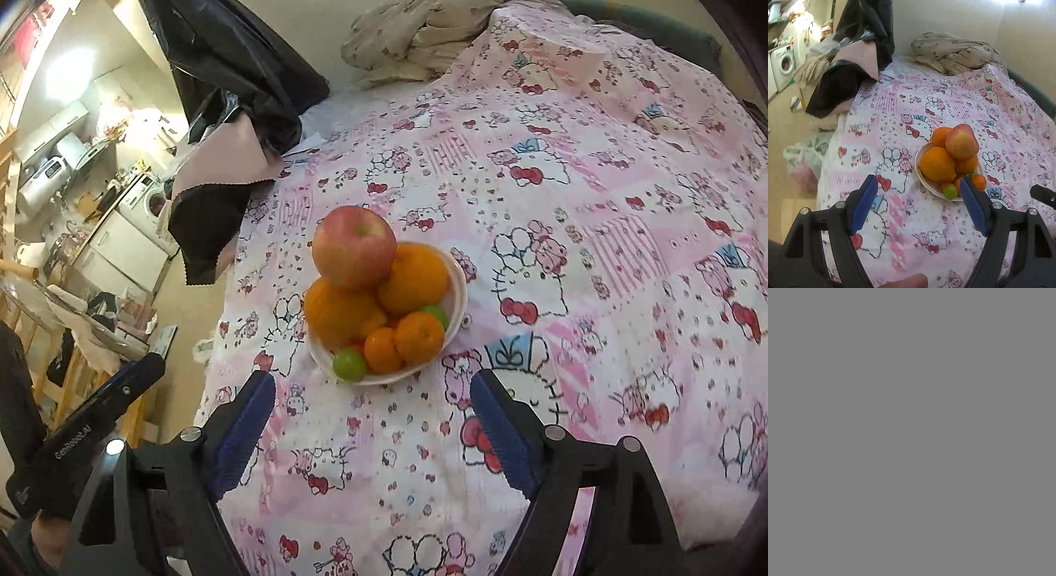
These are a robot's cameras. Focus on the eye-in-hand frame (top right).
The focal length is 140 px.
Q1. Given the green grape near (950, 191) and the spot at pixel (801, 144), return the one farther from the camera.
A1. The spot at pixel (801, 144).

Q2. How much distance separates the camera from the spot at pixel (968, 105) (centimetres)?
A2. 62.1 cm.

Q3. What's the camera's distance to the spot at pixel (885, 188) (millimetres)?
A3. 288 mm.

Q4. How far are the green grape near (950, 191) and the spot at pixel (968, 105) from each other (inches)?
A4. 19.5 in.

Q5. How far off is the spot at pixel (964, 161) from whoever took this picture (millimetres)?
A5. 325 mm.

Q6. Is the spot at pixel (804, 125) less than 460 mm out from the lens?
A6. No.

